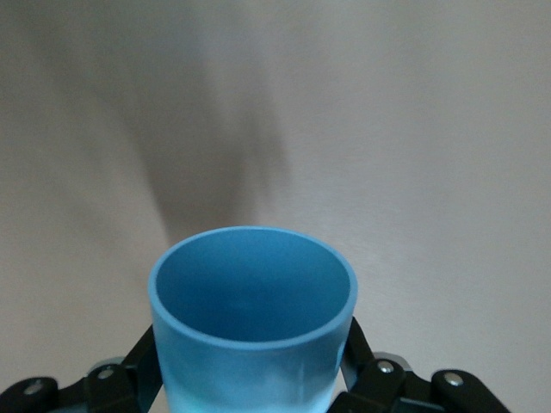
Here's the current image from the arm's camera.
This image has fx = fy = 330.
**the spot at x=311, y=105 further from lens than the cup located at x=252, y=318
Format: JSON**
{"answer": true}

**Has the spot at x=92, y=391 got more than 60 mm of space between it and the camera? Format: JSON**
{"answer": true}

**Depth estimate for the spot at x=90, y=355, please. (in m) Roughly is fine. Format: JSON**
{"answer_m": 0.28}

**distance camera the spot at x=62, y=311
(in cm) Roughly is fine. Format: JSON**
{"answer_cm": 27}

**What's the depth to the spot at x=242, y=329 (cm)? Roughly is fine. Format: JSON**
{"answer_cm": 17}

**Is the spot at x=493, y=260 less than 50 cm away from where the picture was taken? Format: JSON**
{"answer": true}

